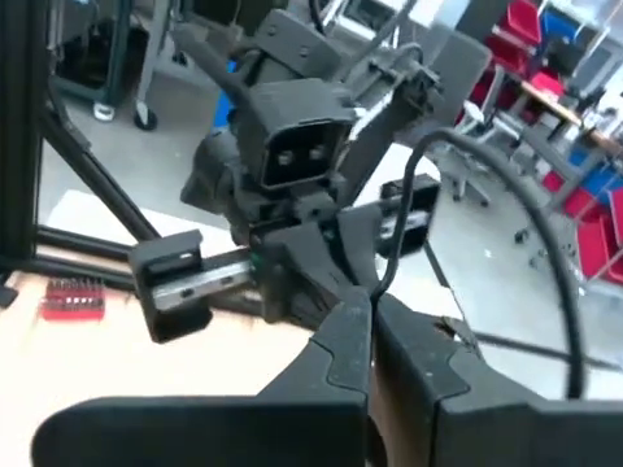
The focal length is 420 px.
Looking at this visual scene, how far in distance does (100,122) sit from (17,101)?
6.574ft

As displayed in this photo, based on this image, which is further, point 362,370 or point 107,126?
point 107,126

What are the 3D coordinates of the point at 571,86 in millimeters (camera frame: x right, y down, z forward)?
(2331, -1320, 3626)

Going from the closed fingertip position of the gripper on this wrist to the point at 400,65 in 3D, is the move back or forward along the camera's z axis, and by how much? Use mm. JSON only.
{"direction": "forward", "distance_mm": 312}

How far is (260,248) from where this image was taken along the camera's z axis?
0.203m

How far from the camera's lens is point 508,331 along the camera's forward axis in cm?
228.2

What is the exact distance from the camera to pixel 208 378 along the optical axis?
0.531 m

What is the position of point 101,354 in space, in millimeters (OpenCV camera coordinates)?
(-245, 142, 501)

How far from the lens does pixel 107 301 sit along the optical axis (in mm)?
557

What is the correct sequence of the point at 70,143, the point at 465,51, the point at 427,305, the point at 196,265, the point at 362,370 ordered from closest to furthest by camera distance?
the point at 362,370 < the point at 196,265 < the point at 70,143 < the point at 427,305 < the point at 465,51

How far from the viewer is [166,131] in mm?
2375

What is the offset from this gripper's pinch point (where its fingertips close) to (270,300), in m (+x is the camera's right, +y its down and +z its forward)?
(-0.036, 0.014, 0.103)

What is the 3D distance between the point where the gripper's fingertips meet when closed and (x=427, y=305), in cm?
75.6

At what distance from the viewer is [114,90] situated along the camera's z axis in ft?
7.194

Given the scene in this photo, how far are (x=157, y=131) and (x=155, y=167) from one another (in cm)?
35.3

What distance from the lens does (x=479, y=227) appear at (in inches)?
127.11

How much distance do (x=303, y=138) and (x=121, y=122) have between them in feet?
7.746

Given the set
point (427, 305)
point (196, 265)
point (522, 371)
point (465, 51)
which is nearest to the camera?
point (196, 265)

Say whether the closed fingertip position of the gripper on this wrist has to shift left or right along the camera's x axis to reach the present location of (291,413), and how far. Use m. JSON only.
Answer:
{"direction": "left", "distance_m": 0.017}

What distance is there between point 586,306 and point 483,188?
4.565 feet

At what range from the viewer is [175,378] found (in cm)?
51.4

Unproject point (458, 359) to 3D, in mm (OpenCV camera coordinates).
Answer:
(24, 21, 68)

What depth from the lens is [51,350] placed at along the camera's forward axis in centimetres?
48.2

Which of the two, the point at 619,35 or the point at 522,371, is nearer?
the point at 522,371

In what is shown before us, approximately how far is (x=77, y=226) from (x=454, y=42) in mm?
2721

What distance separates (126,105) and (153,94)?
0.922 ft

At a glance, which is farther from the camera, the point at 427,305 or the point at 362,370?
the point at 427,305
